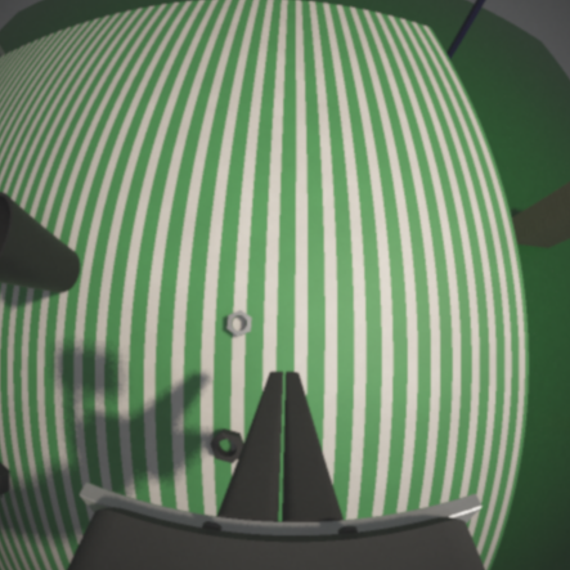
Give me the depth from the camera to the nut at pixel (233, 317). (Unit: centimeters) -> 23.9
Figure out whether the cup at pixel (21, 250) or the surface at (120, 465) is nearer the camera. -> cup at pixel (21, 250)
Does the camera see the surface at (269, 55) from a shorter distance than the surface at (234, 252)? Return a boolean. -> False
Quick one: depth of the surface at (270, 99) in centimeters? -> 29.9
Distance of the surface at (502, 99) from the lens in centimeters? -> 161.7
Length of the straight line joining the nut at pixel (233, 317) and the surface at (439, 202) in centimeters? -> 25.1
